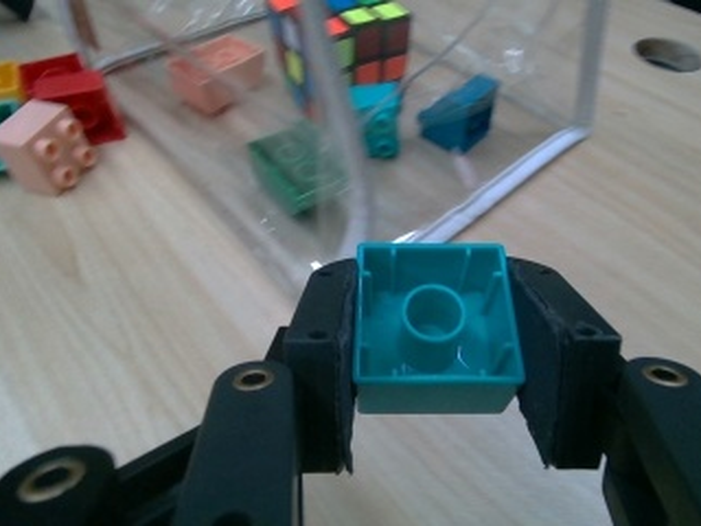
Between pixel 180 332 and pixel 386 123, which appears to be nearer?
pixel 180 332

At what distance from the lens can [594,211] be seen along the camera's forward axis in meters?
0.233

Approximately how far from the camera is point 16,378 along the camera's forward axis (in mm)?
188

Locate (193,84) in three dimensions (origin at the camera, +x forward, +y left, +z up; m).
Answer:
(0.271, 0.086, 0.099)

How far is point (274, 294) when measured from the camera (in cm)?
20.8

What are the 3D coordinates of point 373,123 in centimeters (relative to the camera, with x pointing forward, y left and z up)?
(24.7, -1.3, 7.2)

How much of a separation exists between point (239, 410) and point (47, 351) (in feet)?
0.549

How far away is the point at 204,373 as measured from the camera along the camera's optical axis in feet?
0.612

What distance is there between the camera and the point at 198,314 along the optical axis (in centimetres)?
20.3

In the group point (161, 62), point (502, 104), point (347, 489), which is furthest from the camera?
point (161, 62)

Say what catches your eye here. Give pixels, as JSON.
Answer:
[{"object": "teal brick", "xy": [432, 329]}]

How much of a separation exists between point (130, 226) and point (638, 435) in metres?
0.228

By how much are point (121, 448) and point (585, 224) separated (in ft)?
0.723

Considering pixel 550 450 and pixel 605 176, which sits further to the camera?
pixel 605 176

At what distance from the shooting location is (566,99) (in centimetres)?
29.4

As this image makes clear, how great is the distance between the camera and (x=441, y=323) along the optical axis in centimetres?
10.1

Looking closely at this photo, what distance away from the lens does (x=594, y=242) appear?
22.1 cm

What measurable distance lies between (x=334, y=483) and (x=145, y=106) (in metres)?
0.243
